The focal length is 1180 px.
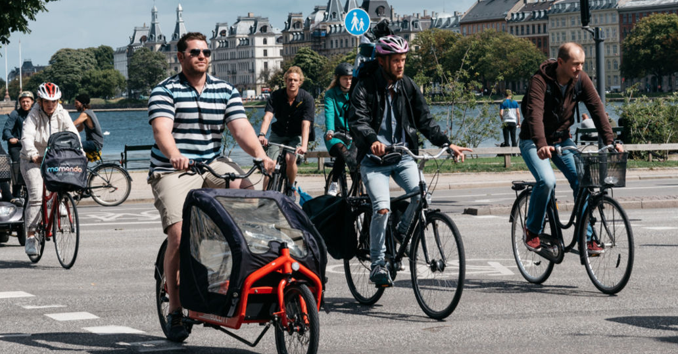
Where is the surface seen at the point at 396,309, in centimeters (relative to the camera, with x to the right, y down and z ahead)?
(41, 93, 826)

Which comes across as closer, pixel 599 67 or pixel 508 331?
pixel 508 331

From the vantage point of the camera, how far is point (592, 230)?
863cm

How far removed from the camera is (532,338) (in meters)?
7.01

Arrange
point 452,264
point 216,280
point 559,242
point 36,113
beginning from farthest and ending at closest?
point 36,113 > point 559,242 > point 452,264 > point 216,280

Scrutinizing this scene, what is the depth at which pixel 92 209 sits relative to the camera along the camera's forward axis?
19646 mm

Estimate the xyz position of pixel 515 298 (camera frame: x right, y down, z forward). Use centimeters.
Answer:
(130, 90, 865)

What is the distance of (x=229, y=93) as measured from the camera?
720 cm

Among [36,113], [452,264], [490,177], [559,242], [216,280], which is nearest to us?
[216,280]

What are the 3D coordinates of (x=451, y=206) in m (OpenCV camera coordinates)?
(1.67, 0.44, 17.50)

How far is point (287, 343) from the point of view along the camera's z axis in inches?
243

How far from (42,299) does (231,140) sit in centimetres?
2277

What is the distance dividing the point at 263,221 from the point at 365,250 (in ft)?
6.77

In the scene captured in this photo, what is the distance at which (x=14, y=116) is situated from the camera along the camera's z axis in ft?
59.8

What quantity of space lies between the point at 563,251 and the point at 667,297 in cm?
83

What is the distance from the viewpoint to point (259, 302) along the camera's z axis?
6.19 m

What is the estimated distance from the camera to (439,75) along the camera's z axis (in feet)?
100

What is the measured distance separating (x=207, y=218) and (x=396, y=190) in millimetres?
16401

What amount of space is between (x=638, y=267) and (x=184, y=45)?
16.5 feet

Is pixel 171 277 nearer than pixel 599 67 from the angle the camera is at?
Yes

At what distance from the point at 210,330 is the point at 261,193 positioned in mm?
1617

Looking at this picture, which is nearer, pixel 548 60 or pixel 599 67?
pixel 548 60

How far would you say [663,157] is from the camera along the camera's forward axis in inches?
1175
